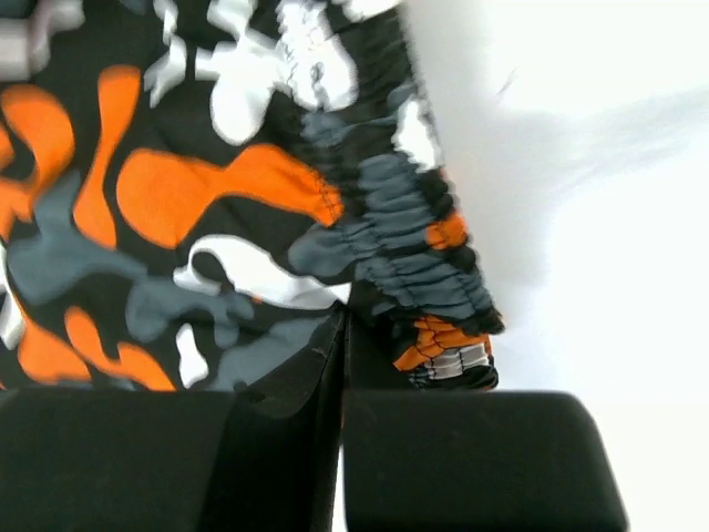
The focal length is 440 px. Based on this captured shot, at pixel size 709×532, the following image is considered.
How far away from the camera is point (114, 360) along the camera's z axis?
7.44 inches

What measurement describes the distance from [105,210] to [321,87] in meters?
0.104

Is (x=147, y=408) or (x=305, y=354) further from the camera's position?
(x=305, y=354)

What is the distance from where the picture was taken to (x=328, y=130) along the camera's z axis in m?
0.119

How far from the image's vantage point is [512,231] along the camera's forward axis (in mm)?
142

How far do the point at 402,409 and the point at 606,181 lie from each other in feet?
0.413

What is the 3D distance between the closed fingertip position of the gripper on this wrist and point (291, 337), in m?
0.021

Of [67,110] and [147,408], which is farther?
[67,110]

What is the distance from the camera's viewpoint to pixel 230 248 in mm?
151

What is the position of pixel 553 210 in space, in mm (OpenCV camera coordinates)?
(61, -17, 136)

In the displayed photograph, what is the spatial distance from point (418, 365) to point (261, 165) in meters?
0.080

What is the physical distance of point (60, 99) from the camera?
155 millimetres

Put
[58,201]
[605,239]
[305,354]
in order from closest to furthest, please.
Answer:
[305,354] < [605,239] < [58,201]

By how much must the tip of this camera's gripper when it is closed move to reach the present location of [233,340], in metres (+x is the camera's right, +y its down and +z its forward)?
(-0.043, 0.011, 0.016)

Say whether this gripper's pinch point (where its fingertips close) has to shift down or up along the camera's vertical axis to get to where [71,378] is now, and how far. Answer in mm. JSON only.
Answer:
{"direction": "down", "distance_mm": 35}

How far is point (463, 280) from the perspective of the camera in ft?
0.405

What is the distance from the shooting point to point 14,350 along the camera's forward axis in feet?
0.653

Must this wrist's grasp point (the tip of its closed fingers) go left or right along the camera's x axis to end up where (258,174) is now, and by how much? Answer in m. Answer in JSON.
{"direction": "left", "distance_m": 0.028}

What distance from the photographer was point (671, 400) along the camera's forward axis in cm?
15.5

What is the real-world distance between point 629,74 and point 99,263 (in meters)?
0.198

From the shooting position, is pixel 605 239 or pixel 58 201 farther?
pixel 58 201

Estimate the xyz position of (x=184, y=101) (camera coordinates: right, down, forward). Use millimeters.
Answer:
(-58, -53, 141)

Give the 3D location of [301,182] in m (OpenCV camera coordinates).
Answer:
(-0.019, -0.025, 0.136)

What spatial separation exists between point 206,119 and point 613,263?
0.463 feet

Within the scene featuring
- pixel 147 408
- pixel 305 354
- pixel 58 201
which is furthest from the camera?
pixel 58 201

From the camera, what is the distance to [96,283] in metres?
0.179

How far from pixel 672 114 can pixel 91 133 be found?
7.51 inches
